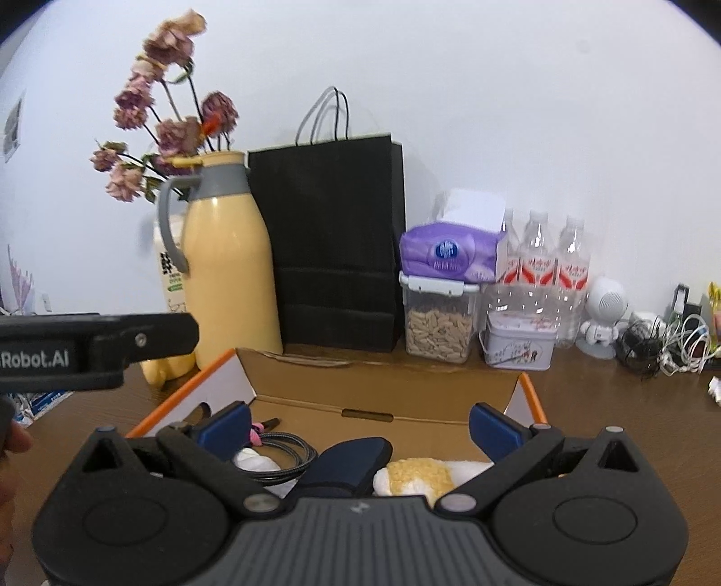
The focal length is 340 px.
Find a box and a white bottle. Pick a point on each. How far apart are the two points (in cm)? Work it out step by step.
Box: pixel (441, 310), depth: about 45.8 cm
White bottle: pixel (572, 265), depth: about 45.4 cm
Gap across the image: about 23.6 cm
Depth gap = 45.8 - 45.4 = 0.4 cm
Straight-line distance = sqrt(gap across the image^2 + depth gap^2) = sqrt(23.6^2 + 0.4^2) = 23.6 cm
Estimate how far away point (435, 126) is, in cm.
47.9
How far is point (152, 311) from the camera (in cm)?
80.6
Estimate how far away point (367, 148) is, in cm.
41.7
